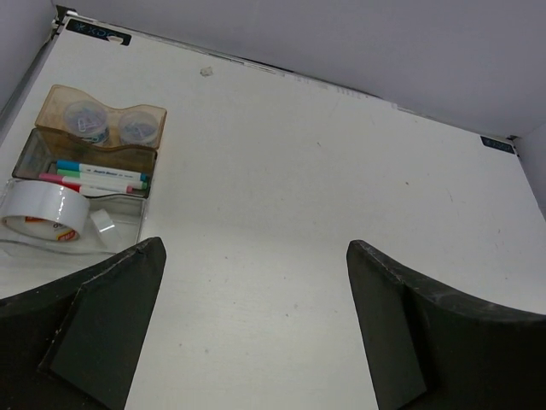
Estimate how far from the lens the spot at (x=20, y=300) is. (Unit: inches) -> 3.1 in
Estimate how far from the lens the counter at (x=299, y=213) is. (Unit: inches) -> 22.8 in
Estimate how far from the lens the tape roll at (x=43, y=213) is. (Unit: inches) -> 14.5 in
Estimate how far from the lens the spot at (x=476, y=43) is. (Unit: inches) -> 27.4 in
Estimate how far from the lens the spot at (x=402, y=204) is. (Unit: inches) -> 26.1 in
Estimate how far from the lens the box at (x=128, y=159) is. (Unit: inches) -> 19.3 in
